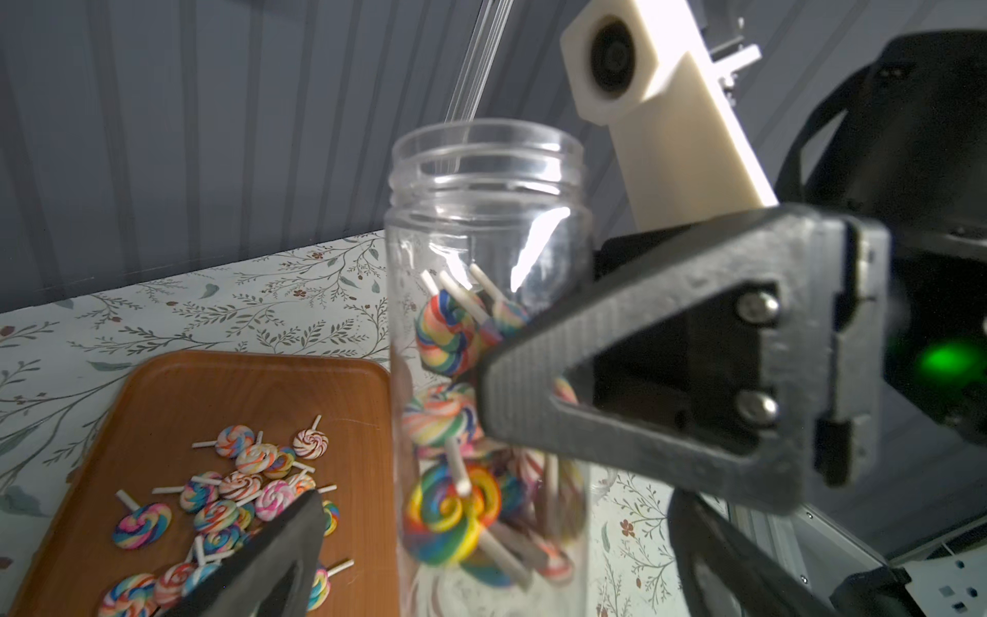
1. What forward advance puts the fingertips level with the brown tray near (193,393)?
Close to 7.0 in.
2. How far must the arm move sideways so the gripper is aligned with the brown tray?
It comes to 10.5 in to the left.
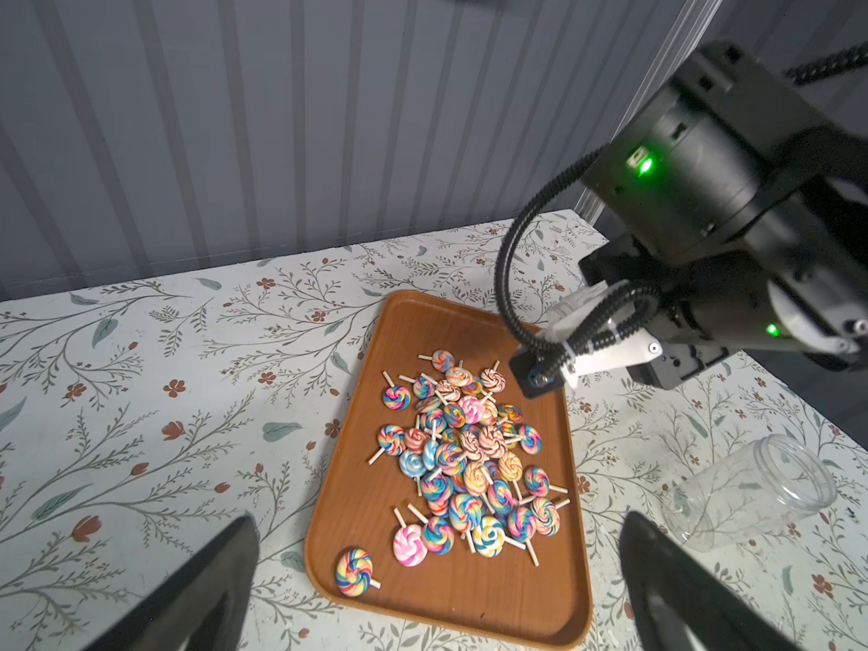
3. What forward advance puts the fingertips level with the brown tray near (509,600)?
Close to 3.8 in.
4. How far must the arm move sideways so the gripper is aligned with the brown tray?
It comes to 2.2 in to the right.
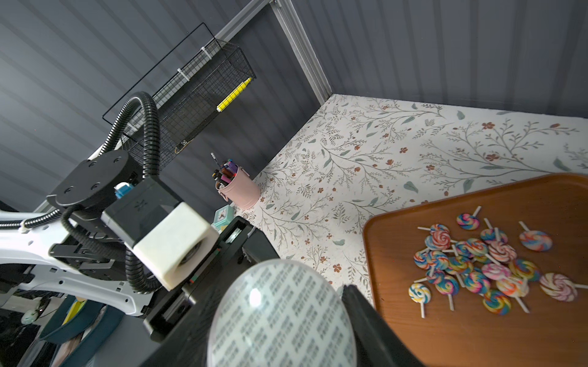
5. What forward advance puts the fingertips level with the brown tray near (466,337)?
Close to 3.4 in.
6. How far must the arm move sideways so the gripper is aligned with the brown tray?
It comes to 8.9 in to the right.
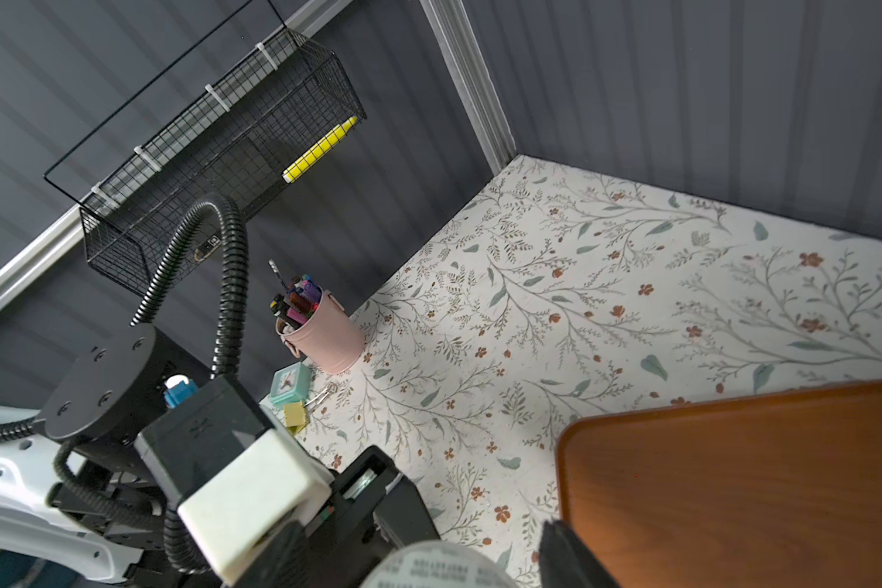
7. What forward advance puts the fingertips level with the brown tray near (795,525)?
Close to 5.3 in.
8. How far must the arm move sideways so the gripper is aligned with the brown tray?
It comes to 10.5 in to the right.
